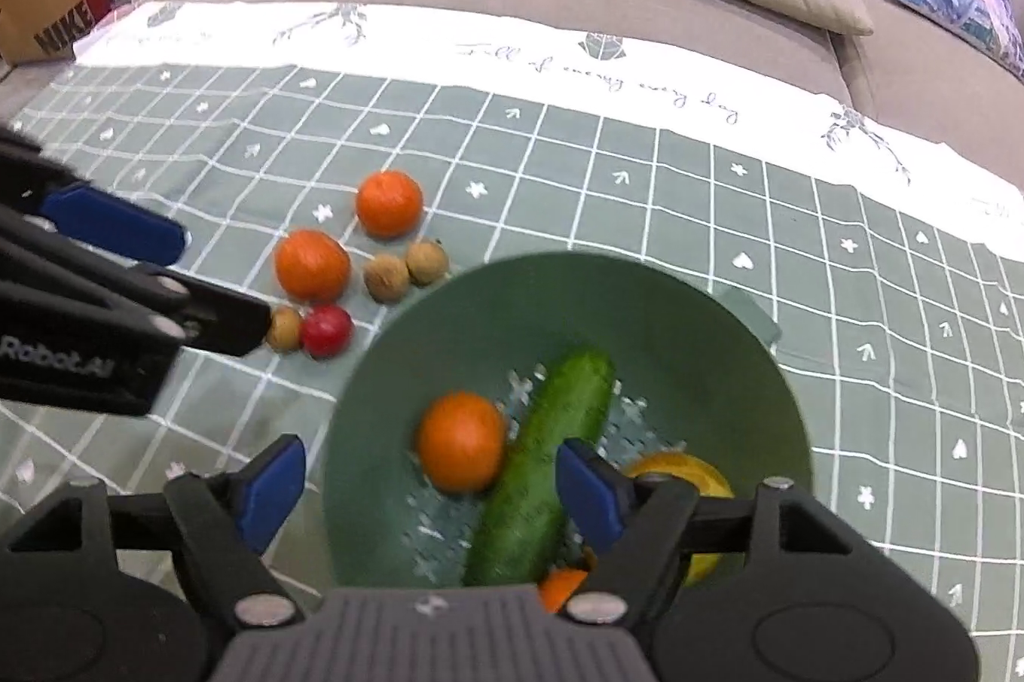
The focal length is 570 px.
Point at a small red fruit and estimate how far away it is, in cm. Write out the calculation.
Location: (325, 333)
Opposite edges: (327, 305), (327, 357)
Size in the image = 357 − 305 = 52 px
Actual size ≈ 2.8 cm
Depth = focal length × actual size / size in the image = 570 × 2.8 / 52 = 30.7 cm
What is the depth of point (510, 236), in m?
0.35
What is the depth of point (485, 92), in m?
0.45
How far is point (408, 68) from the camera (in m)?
0.48
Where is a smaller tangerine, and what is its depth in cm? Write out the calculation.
Location: (388, 198)
Opposite edges: (389, 170), (389, 238)
Size in the image = 238 − 170 = 68 px
Actual size ≈ 4.2 cm
Depth = focal length × actual size / size in the image = 570 × 4.2 / 68 = 35.2 cm
